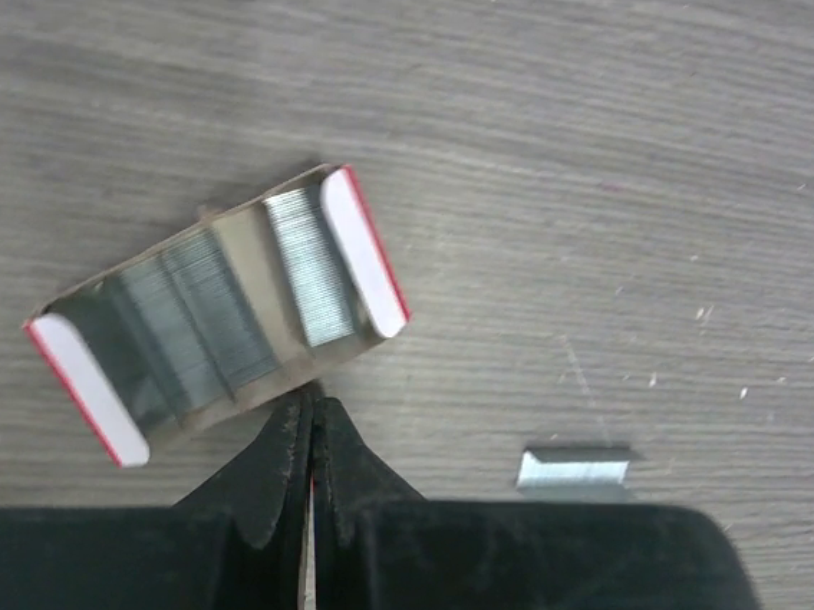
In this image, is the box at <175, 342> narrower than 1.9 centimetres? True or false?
False
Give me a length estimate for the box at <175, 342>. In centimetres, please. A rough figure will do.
7 centimetres
